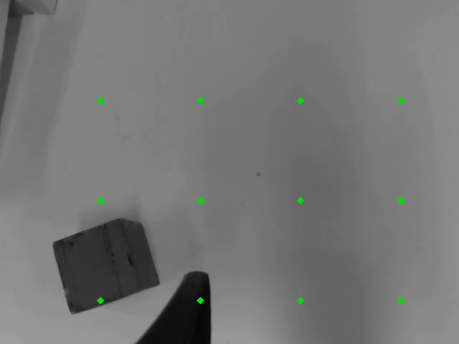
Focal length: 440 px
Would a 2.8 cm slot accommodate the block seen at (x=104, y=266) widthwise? no
